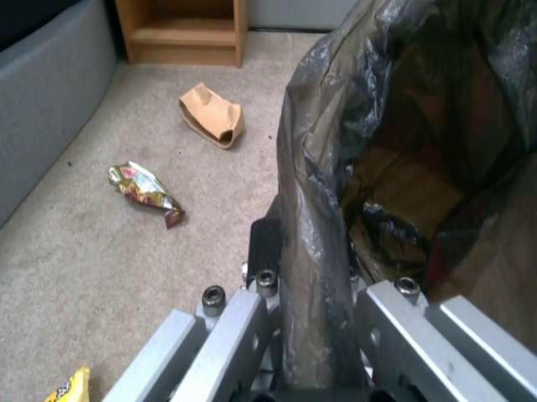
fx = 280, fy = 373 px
Query: Estimate the physical length of the brown paper bag @ (217, 118) from the picture. Report lengths in centimetres. Round it. Answer in a sentence.
Result: The maximum extent of the brown paper bag @ (217, 118) is roughly 18 centimetres.
Query: the depth at the brown paper bag @ (217, 118)? Report lengths in centimetres. Round it. Answer in a sentence.
Result: Along the camera's viewing axis, the brown paper bag @ (217, 118) is 69 centimetres out.
